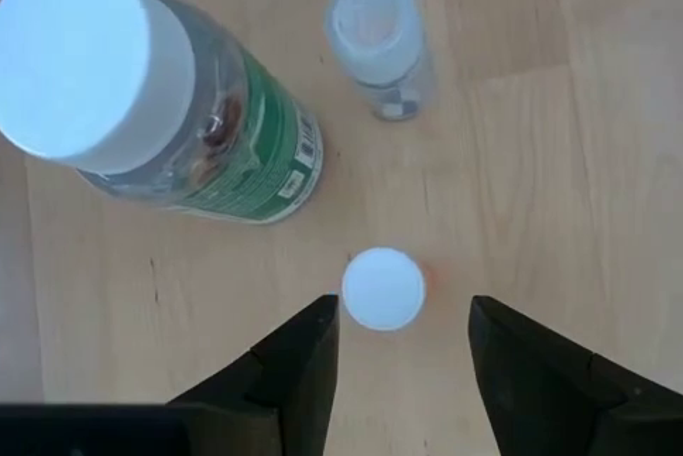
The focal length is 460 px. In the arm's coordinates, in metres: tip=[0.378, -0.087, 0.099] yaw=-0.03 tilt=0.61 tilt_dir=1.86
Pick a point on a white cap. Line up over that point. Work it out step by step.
White cap: at (85, 50)
Where the gripper would land: (432, 335)
Error right in the picture ≈ -0.069 m
Error up in the picture ≈ 0.062 m
Picture right, in the arm's axes = (cos(yaw), sin(yaw)) = (cos(-0.03), sin(-0.03)) = (1.000, -0.030)
Picture up, in the arm's axes = (-sin(yaw), cos(yaw)) = (0.030, 1.000)
Move = error right · picture right + error up · picture up = -0.069 · (1.000, -0.030) + 0.062 · (0.030, 1.000) = (-0.067, 0.064) m
New position = tip + move = (0.378, -0.087) + (-0.067, 0.064) = (0.311, -0.023) m
Length of the move = √((-0.067)² + 0.064²) = 0.093 m
Lined up before the move (within 0.02 m)? 0.093 ≥ 0.02, so no
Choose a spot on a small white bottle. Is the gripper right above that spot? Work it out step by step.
Small white bottle: at (374, 20)
Where the gripper would land: (432, 335)
Error right in the picture ≈ -0.010 m
Error up in the picture ≈ 0.099 m
Picture right, in the arm's axes = (cos(yaw), sin(yaw)) = (cos(-0.03), sin(-0.03)) = (1.000, -0.030)
Picture up, in the arm's axes = (-sin(yaw), cos(yaw)) = (0.030, 1.000)
Move = error right · picture right + error up · picture up = -0.010 · (1.000, -0.030) + 0.099 · (0.030, 1.000) = (-0.007, 0.099) m
New position = tip + move = (0.378, -0.087) + (-0.007, 0.099) = (0.371, 0.012) m
Length of the move = √((-0.007)² + 0.099²) = 0.099 m
Lined up (within 0.02 m)? 0.099 ≥ 0.02, so no
